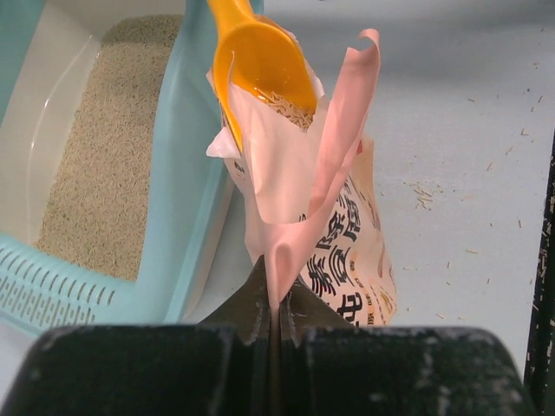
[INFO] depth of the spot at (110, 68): 505 mm
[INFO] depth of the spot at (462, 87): 375 mm
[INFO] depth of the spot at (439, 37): 387 mm
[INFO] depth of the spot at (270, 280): 103 mm
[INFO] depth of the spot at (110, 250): 464 mm
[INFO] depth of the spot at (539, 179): 344 mm
